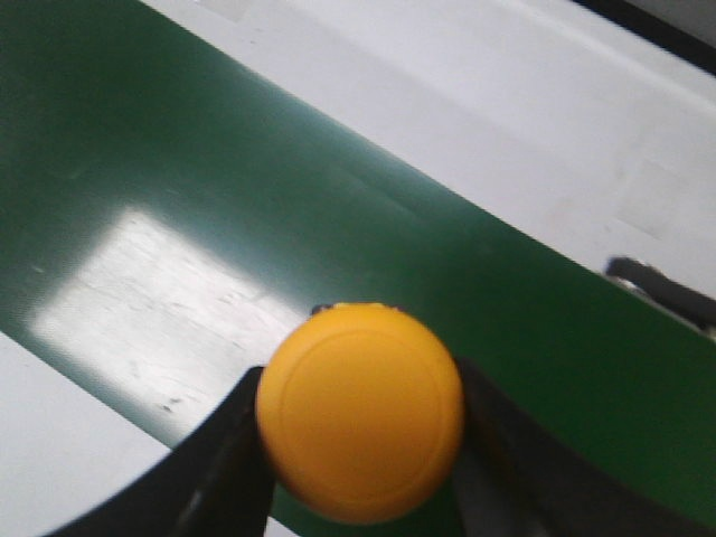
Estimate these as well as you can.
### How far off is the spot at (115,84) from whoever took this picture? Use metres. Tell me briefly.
The distance from the camera to the spot at (115,84) is 0.250 m.

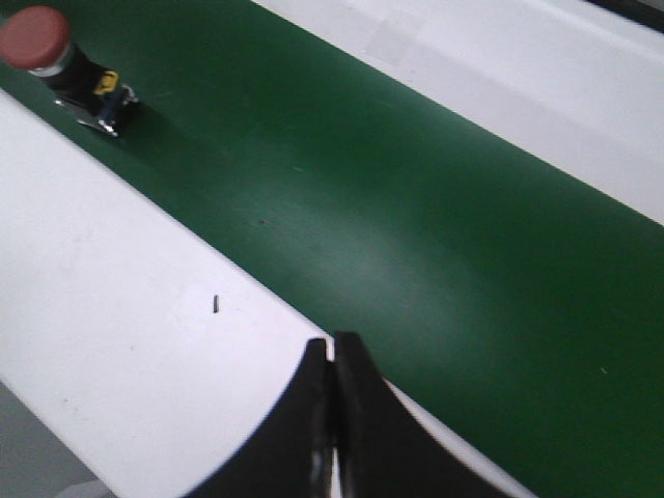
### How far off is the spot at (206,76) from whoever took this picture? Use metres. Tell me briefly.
The distance from the camera to the spot at (206,76) is 0.341 m.

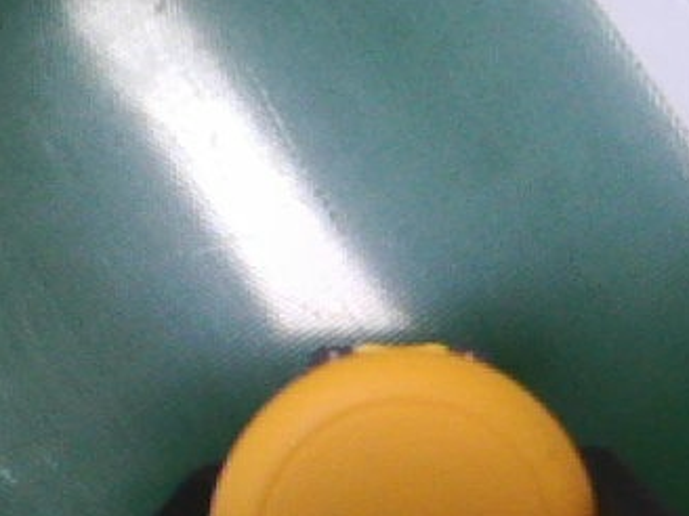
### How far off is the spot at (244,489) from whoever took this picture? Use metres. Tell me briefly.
The distance from the camera to the spot at (244,489) is 0.096 m.

